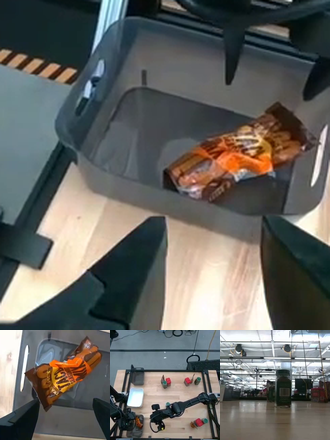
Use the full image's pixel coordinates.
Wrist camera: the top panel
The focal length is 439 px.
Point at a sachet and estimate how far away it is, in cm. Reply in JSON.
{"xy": [235, 155], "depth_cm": 34.4}
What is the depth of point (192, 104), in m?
0.427
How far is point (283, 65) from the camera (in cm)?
41.5
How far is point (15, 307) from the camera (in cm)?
32.9
